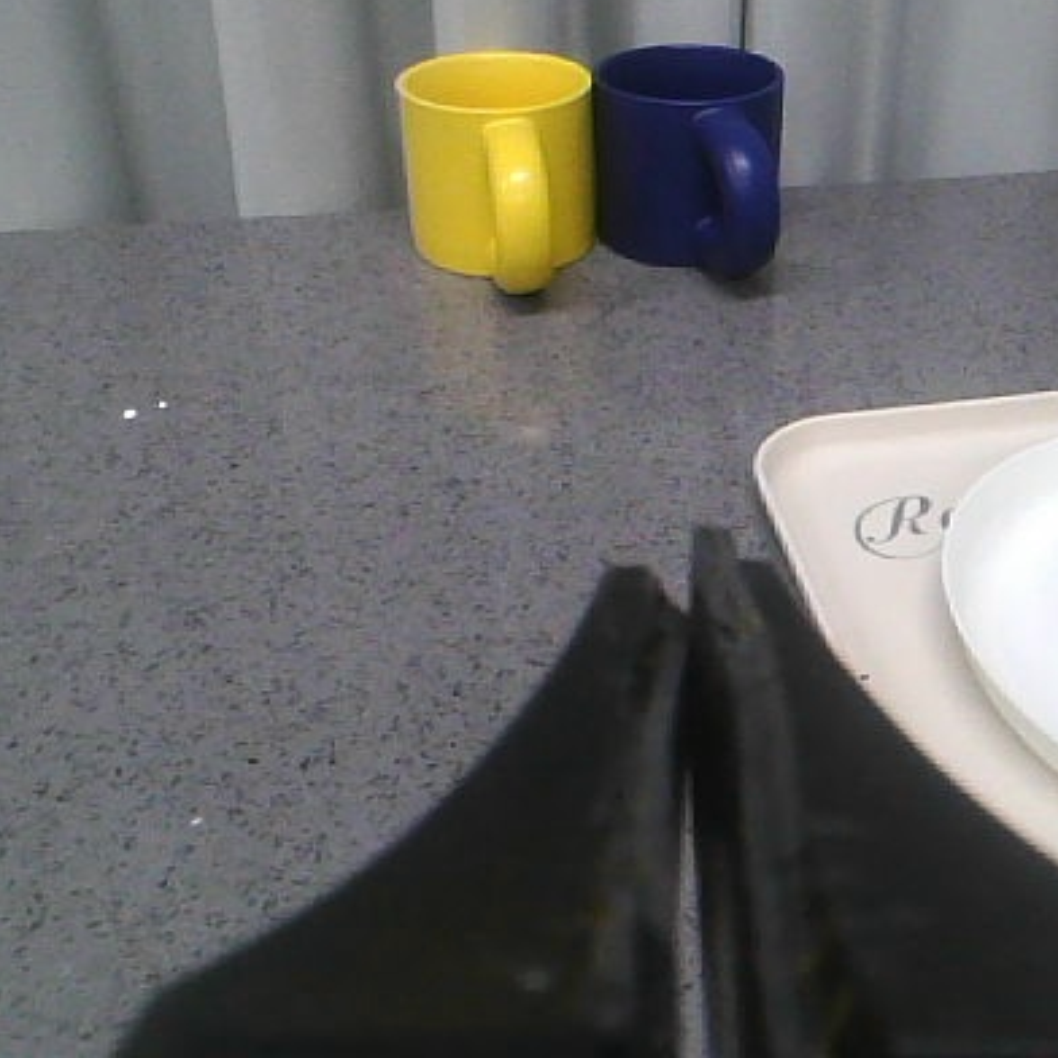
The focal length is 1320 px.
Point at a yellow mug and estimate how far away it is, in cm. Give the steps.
Location: (497, 120)
Endpoints: (409, 176), (592, 169)
Span in the image = √((592 − 409)² + (176 − 169)²) = 183 px
True span ≈ 8.3 cm
Distance from the camera = focal length × true span / span in the image = 1320 × 8.3 / 183 = 59.9 cm
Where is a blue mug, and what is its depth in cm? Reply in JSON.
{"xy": [689, 114], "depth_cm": 57.2}
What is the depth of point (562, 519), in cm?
44.2
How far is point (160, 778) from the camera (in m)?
0.345
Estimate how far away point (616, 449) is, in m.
0.480
